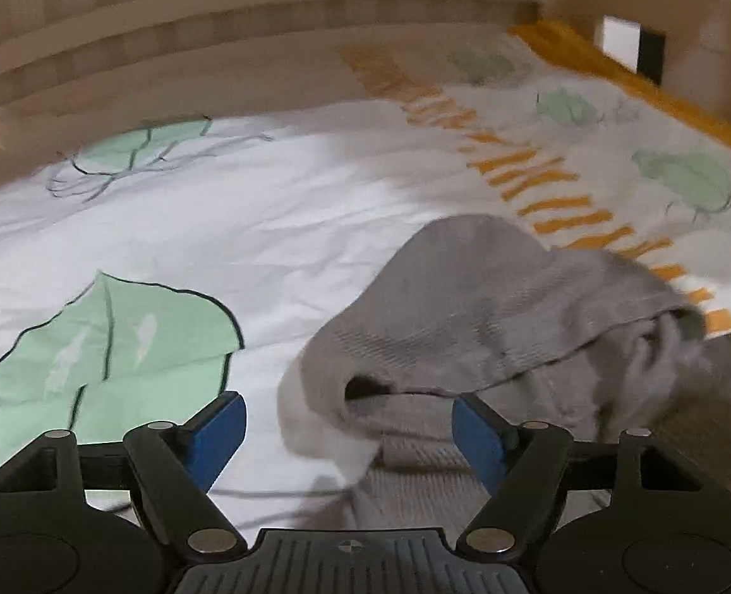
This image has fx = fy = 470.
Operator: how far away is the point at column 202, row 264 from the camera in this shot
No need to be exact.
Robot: 15 inches.
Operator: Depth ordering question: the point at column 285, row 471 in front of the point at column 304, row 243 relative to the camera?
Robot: Yes.
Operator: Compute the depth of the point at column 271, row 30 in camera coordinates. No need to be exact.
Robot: 34 inches.
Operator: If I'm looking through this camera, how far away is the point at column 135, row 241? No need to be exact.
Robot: 16 inches.
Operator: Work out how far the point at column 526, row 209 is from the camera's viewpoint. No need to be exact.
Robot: 16 inches.
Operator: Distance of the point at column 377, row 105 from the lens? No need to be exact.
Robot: 26 inches.
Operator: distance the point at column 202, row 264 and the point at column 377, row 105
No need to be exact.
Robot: 16 inches.
